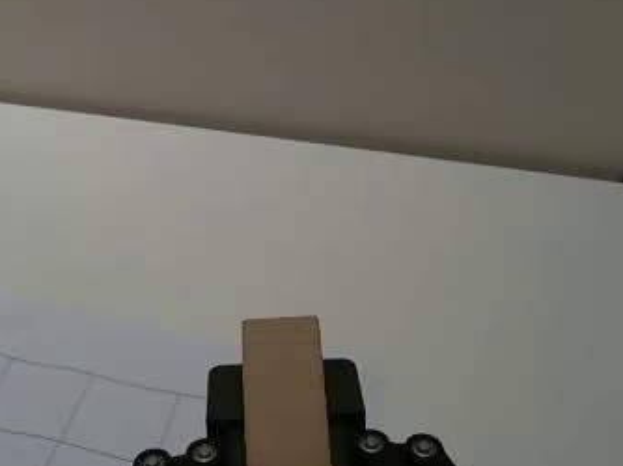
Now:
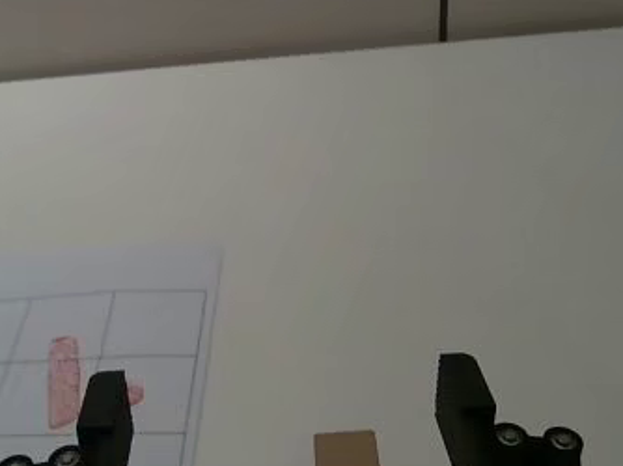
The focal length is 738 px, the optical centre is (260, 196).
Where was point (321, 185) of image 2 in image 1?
[490, 328]
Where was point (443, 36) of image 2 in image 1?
out of view
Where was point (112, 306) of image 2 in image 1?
hidden
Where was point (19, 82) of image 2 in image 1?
[179, 133]
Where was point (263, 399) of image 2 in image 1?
out of view
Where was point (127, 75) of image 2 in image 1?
[291, 149]
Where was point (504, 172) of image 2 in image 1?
out of view
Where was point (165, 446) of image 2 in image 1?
out of view
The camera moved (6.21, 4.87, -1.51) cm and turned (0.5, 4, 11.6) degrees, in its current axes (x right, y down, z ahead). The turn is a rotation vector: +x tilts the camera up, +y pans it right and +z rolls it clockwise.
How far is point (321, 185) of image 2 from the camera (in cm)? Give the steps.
In image 1: (490, 328)
Lens distortion: small
Without the rotation = (490, 328) rotated by (-0.5, -4, -11.6) degrees = (457, 289)
Disparity in x = 457 − 321 = 136 px
Pixels from centre = 457 − 260 = 197 px
Depth = (focal length × move right − pixels from centre × move ahead) / disparity = (738 × 6.21 − 197 × (-1.51)) / 136 = (4582.98 − (-297.47)) / 136 = 4880.45 / 136 = 35.9 cm
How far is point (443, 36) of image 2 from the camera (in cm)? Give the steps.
In image 1: out of view, so can't triangulate
Depth ≈ 43.5 cm
